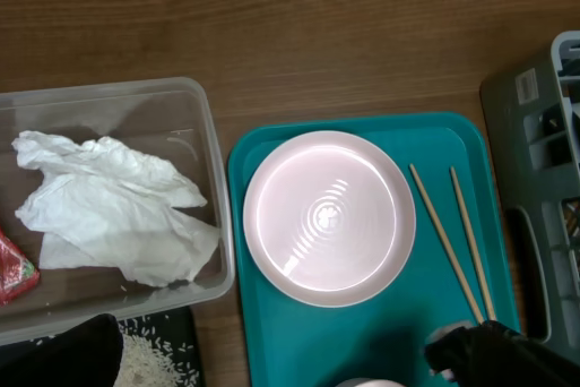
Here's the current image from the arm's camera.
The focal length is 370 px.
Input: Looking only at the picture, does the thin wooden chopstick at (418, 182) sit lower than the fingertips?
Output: No.
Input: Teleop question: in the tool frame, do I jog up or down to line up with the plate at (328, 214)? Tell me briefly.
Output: Shift down.
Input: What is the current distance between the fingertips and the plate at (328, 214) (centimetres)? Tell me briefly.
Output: The fingertips are 31.2 centimeters from the plate at (328, 214).
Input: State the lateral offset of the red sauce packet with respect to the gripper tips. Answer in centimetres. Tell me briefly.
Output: I'd say 26.4 centimeters left.
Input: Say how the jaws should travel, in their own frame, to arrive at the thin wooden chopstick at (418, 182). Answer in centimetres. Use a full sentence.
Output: It's 14.1 centimeters right, 9.5 centimeters down and 32.9 centimeters forward in the gripper's frame.
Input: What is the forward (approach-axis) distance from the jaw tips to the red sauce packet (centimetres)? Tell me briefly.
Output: Around 20.0 centimeters forward.
